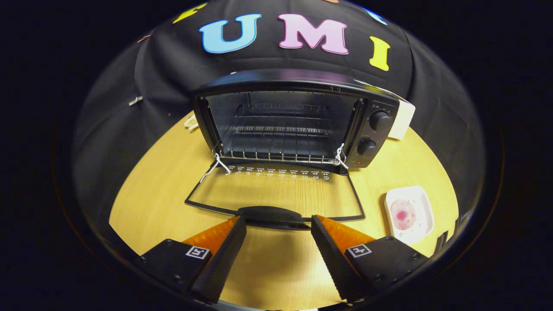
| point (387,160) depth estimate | 30.8 cm |
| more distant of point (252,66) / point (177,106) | point (177,106) |
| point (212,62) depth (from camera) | 48.8 cm |
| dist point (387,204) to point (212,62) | 92.0 cm |
